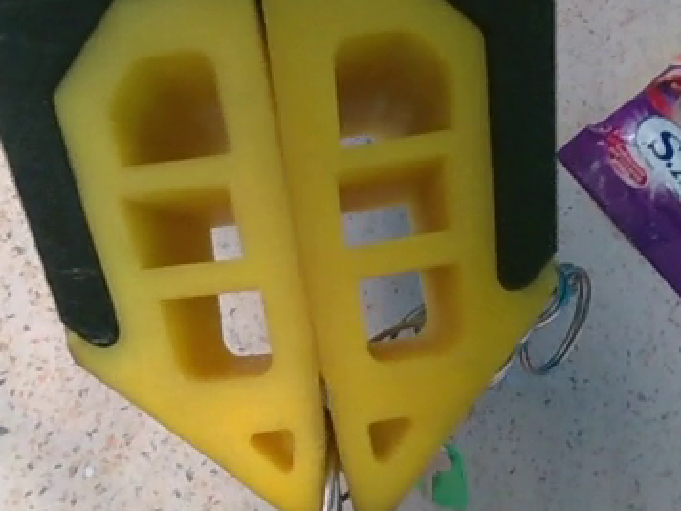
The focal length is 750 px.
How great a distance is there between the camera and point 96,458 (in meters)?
0.280

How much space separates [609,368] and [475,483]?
0.316 feet

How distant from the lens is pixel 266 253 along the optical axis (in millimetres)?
74

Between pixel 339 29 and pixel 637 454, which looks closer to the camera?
pixel 339 29

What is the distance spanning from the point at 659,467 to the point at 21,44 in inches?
14.35

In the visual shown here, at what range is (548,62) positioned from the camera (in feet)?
0.227

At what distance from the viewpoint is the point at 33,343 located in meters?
0.288

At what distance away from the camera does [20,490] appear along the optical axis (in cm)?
26.7

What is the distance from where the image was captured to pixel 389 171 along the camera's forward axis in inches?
2.87

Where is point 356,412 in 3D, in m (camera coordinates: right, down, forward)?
(0.002, 0.017, 0.081)

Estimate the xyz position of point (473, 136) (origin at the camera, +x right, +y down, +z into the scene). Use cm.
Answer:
(1.2, -1.1, 7.1)

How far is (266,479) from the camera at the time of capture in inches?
3.27

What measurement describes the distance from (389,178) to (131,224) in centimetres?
2.6

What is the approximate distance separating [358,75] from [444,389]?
34mm

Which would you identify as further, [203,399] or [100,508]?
[100,508]

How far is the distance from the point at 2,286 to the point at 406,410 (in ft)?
0.832

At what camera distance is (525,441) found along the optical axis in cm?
34.1

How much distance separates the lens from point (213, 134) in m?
0.082

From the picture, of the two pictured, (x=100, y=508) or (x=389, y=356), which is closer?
(x=389, y=356)

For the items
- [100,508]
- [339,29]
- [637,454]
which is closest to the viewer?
[339,29]

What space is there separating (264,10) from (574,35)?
423 millimetres

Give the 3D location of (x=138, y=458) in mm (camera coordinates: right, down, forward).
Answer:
(-78, 79, 285)

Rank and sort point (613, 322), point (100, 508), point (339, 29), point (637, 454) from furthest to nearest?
point (613, 322), point (637, 454), point (100, 508), point (339, 29)
